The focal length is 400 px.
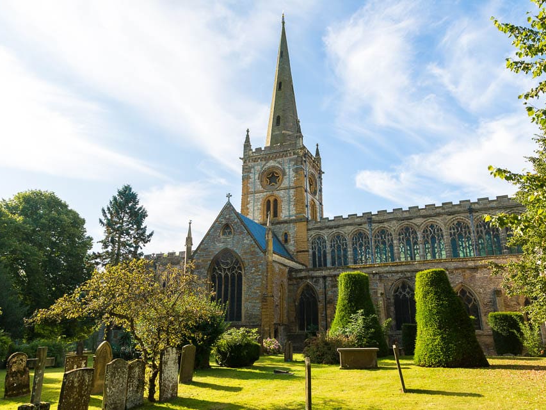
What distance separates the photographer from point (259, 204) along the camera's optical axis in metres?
42.4

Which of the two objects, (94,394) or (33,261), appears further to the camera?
(33,261)

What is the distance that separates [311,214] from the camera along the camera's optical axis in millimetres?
42291

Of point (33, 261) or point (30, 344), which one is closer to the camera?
point (30, 344)

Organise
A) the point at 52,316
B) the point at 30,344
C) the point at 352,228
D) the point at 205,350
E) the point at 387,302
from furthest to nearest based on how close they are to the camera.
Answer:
the point at 352,228
the point at 387,302
the point at 30,344
the point at 205,350
the point at 52,316

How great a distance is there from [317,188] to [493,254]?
1907 centimetres

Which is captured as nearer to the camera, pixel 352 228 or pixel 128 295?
pixel 128 295

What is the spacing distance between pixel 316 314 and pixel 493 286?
1184 cm

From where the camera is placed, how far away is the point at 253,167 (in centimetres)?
4391

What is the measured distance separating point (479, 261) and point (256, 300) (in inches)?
596

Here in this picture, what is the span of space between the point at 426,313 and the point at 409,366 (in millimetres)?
2095

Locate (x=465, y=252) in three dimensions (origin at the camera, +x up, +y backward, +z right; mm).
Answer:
(-4073, -33967, 16430)

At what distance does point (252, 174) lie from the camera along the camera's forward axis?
43.7 m

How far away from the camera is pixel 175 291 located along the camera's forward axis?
1256 centimetres

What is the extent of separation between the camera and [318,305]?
28.9 meters

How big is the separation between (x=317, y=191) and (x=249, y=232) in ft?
57.1

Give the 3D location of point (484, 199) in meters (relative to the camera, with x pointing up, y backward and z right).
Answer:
(0.48, -34.64, 18.51)

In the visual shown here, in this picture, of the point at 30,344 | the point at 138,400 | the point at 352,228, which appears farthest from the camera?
the point at 352,228

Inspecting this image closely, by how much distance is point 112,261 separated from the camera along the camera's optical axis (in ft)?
111

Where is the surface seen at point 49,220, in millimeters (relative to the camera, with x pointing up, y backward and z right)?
(-1236, -33567, -18406)

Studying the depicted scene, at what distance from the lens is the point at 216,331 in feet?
57.6

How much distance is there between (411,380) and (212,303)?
36.7 feet

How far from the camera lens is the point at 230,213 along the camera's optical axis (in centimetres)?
3060
